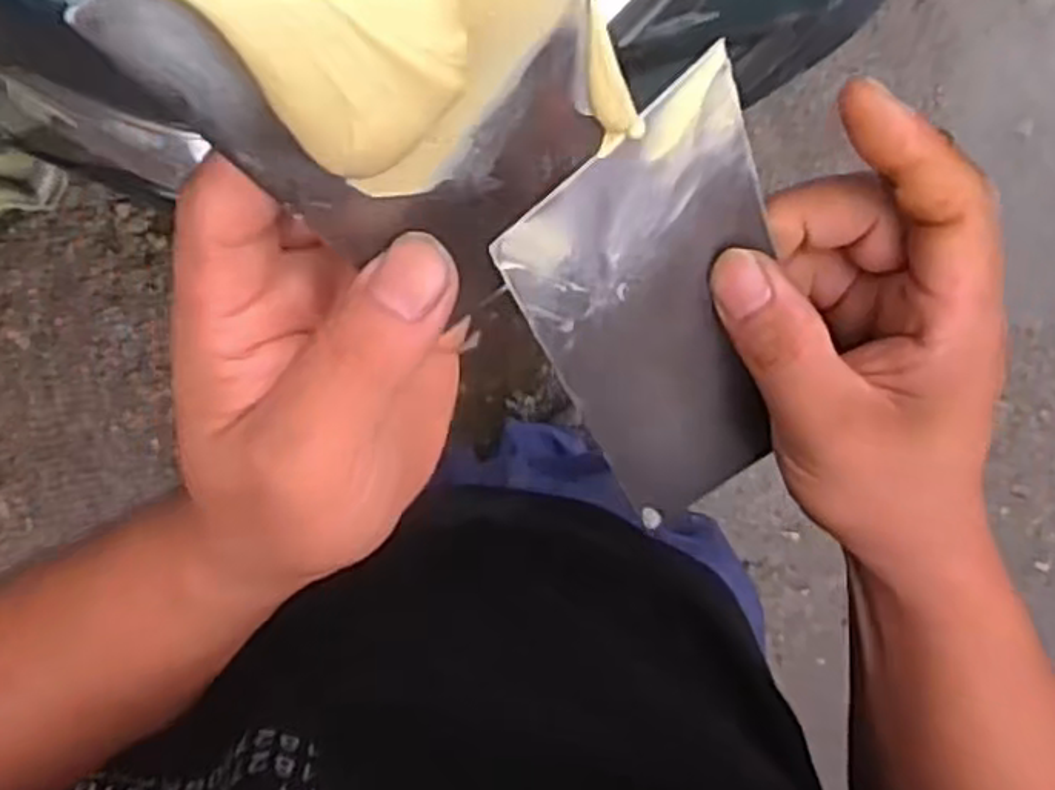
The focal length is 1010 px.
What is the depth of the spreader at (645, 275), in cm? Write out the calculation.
Opposite edges: (688, 67), (688, 507)
Real span ≈ 12.5 cm
Span in pixels = 507 − 67 = 440 px
Distance = focal length × real span ÷ span in pixels = 1010 × 12.5 ÷ 440 = 28.7 cm
